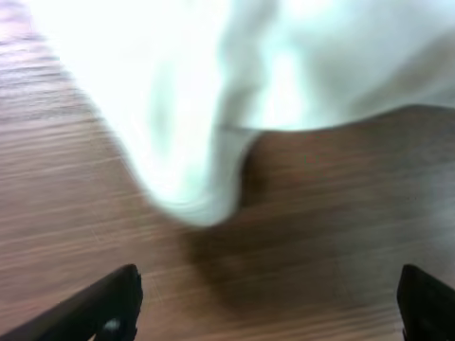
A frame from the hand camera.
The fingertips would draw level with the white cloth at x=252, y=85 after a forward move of 3.8 cm.
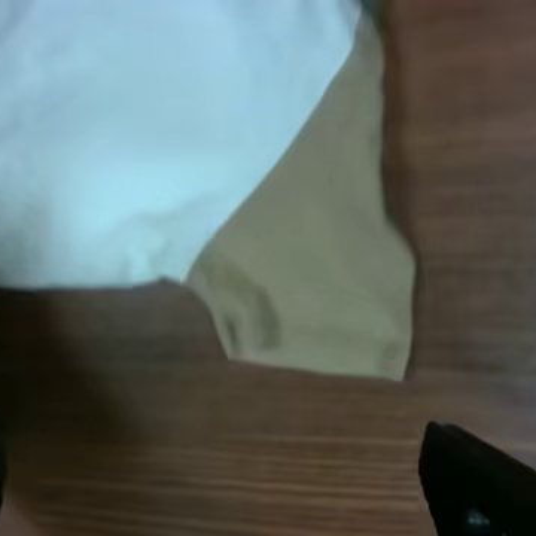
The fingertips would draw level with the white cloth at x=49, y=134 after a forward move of 16.3 cm.
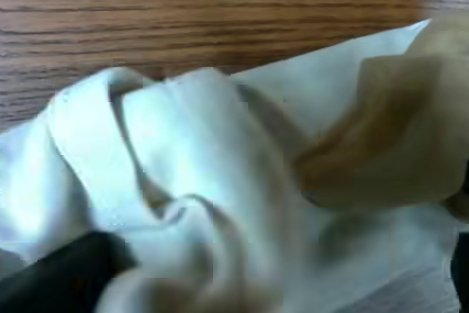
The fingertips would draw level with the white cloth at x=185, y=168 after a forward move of 1.7 cm.
